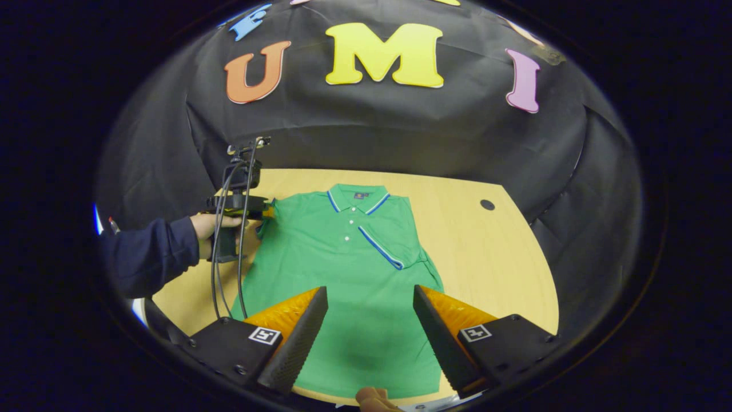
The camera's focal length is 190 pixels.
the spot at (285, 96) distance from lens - 18 inches
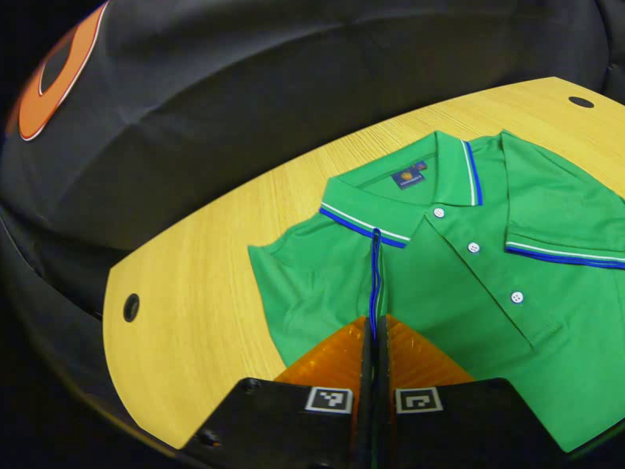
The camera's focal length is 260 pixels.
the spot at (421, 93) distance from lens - 12 inches
